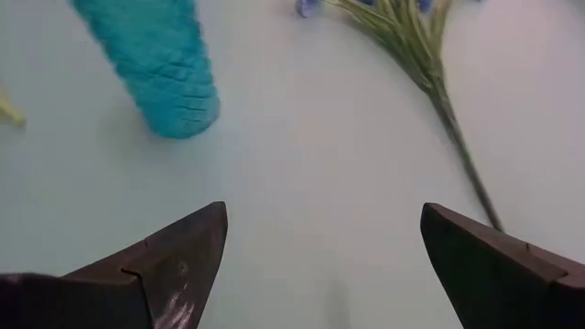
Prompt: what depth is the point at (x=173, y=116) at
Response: 193 millimetres

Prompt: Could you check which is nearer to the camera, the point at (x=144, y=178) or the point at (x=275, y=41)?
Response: the point at (x=144, y=178)

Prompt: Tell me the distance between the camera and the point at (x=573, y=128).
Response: 243 millimetres

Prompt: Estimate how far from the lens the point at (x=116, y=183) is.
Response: 197 millimetres

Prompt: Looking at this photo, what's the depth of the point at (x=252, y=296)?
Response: 173 millimetres

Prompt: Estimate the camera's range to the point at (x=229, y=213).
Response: 194 millimetres

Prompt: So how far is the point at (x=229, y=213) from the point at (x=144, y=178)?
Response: 63 millimetres

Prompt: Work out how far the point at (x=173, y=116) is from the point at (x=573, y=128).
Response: 314 millimetres

